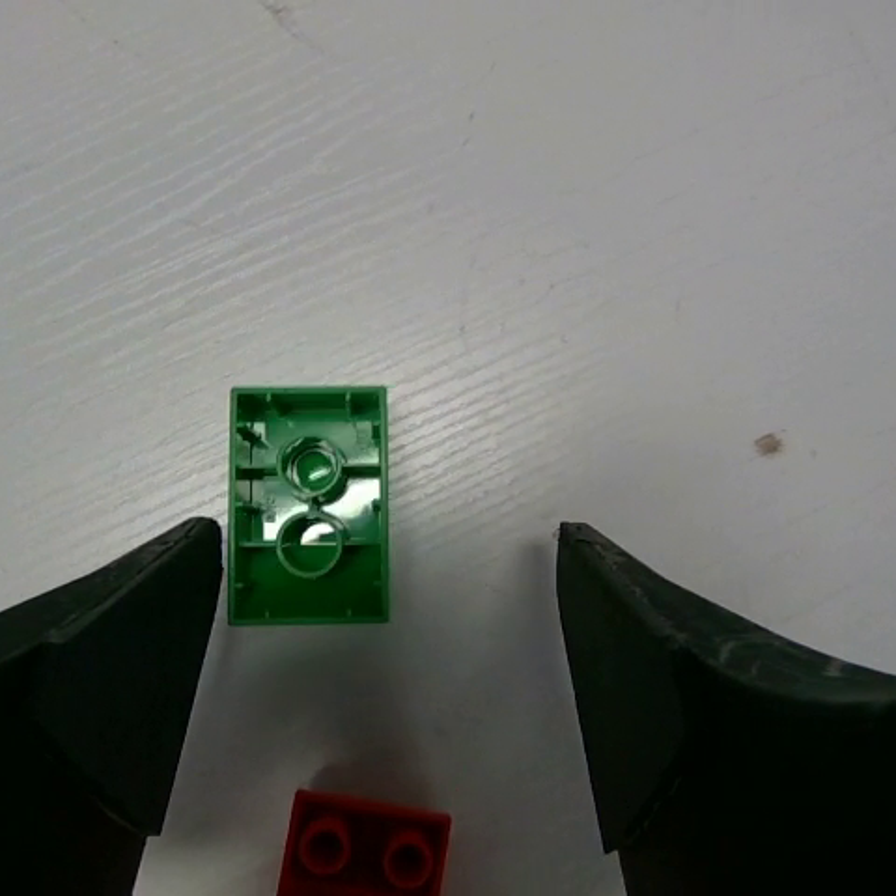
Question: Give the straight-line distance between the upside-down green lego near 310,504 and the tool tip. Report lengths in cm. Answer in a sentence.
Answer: The straight-line distance between the gripper tips and the upside-down green lego near 310,504 is 1.7 cm.

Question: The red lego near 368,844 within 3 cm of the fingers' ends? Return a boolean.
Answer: false

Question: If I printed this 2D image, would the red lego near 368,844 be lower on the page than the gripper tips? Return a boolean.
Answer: True.

